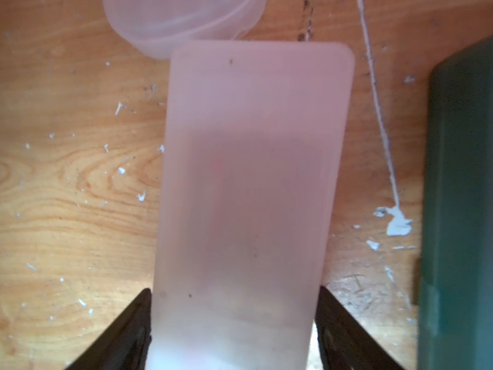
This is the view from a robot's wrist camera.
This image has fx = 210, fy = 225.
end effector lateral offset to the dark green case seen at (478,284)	81 mm right
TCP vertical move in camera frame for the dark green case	Up
